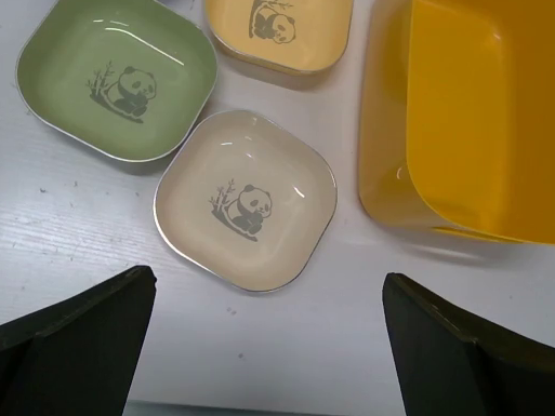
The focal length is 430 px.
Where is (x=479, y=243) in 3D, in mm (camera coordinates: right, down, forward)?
(222, 39, 460)

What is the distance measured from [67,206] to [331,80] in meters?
0.281

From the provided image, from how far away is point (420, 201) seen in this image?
32.2 centimetres

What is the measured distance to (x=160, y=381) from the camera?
0.352 meters

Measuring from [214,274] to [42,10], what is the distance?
0.280 m

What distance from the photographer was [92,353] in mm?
103

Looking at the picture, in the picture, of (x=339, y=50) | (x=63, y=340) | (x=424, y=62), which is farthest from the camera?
(x=424, y=62)

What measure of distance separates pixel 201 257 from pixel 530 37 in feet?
1.423

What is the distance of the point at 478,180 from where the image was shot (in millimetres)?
471

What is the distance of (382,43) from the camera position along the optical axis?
401mm

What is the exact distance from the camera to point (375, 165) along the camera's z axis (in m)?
0.379

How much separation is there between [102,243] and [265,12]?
0.912 ft

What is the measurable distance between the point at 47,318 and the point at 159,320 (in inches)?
11.00

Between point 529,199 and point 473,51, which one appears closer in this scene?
point 529,199

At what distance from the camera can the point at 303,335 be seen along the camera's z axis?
0.391 metres

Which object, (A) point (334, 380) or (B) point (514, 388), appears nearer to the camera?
(B) point (514, 388)

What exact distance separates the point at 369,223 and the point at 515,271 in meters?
0.186

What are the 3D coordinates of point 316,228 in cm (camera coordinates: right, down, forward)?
(3.8, 2.0, 41.2)

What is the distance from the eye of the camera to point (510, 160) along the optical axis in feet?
1.563

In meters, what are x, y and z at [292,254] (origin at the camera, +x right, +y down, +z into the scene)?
(0.014, 0.044, 0.401)

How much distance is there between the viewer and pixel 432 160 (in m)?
0.460

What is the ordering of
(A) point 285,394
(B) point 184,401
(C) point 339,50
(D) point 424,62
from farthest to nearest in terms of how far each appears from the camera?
(D) point 424,62, (C) point 339,50, (A) point 285,394, (B) point 184,401

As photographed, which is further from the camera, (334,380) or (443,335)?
(334,380)
